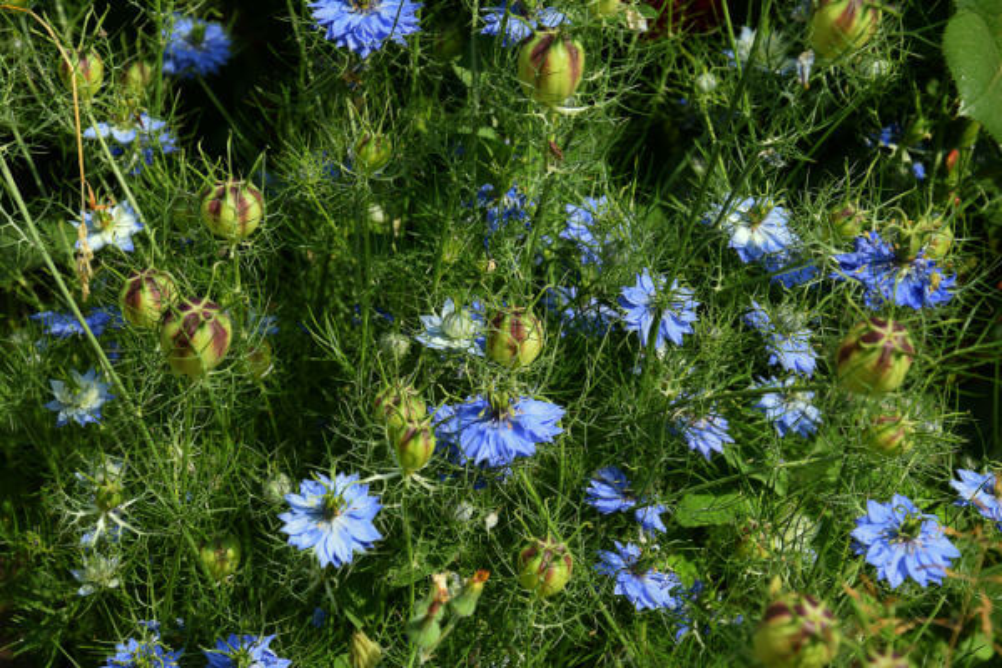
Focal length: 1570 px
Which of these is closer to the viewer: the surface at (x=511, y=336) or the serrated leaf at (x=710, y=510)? the surface at (x=511, y=336)
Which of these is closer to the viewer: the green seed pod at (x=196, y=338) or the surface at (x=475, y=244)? the green seed pod at (x=196, y=338)
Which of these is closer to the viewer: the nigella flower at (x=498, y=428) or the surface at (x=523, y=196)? the nigella flower at (x=498, y=428)
